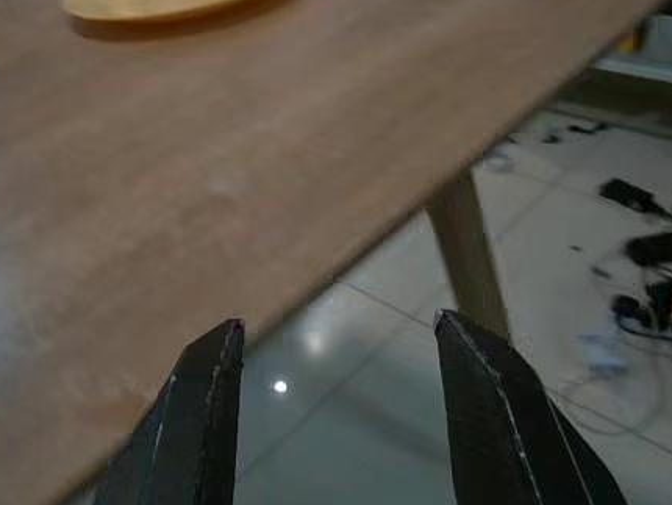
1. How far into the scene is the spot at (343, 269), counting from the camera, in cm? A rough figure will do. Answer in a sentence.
In camera coordinates, the spot at (343, 269) has a depth of 22 centimetres.
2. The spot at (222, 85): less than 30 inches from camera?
Yes.
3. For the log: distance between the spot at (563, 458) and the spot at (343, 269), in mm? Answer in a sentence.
In the real scene, the spot at (563, 458) and the spot at (343, 269) are separated by 146 millimetres, point to point.
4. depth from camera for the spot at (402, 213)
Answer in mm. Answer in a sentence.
The spot at (402, 213) appears at a camera distance of 239 millimetres.
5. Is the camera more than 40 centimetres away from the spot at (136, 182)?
No.
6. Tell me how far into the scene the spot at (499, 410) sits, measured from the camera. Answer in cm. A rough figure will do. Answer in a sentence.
The camera is separated from the spot at (499, 410) by 8 centimetres.
